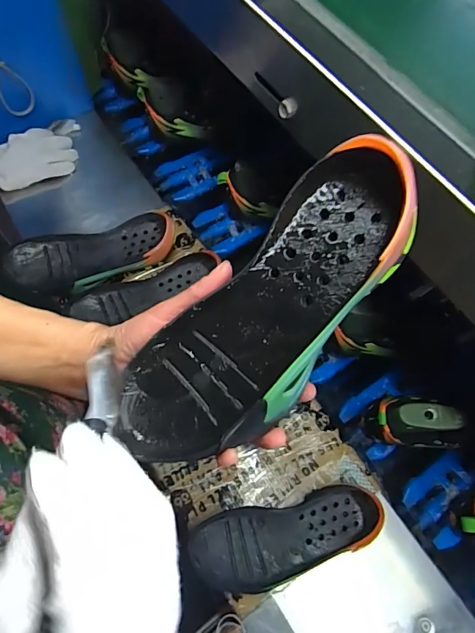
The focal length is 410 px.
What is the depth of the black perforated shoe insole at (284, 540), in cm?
51.8
